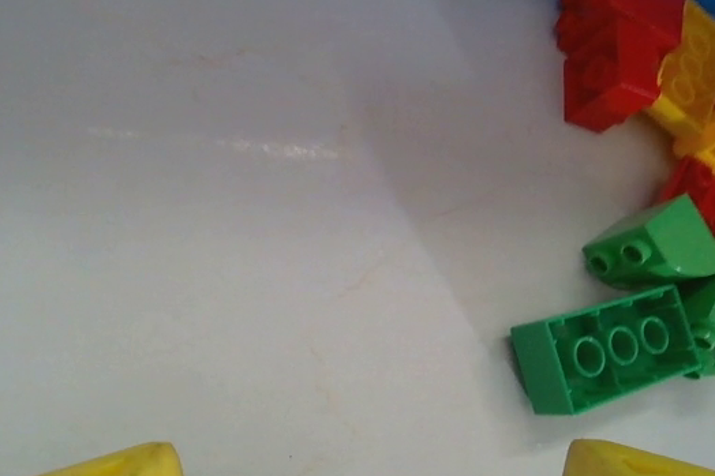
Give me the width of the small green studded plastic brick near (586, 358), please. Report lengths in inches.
1.2
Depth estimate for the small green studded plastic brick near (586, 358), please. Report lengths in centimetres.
18.2
